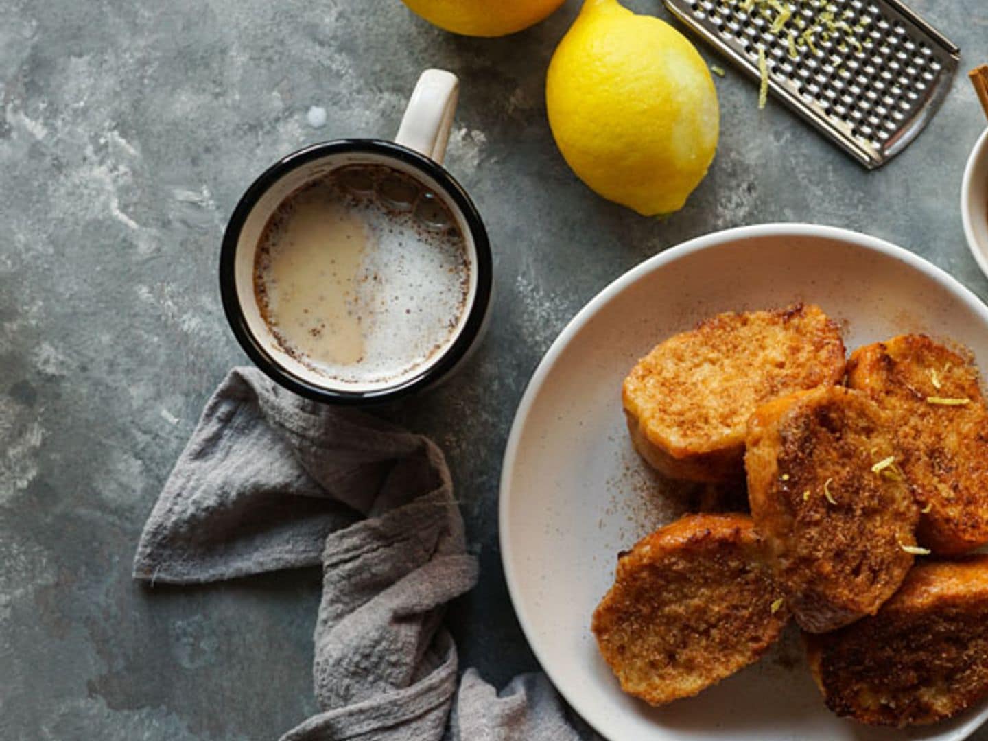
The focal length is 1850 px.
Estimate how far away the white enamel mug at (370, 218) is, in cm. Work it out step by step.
Opposite edges: (422, 71), (420, 390)
Physical size ≈ 10.3 cm
Size in pixels = sqrt((422 - 420)^2 + (390 - 71)^2) = 319 px
Distance from the camera = focal length * physical size / size in pixels = 1850 * 10.3 / 319 = 59.7 cm
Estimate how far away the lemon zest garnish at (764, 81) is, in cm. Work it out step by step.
Opposite edges: (764, 46), (763, 109)
Physical size ≈ 2.2 cm
Size in pixels = sqrt((764 - 763)^2 + (109 - 46)^2) = 63 px
Distance from the camera = focal length * physical size / size in pixels = 1850 * 2.2 / 63 = 64.6 cm
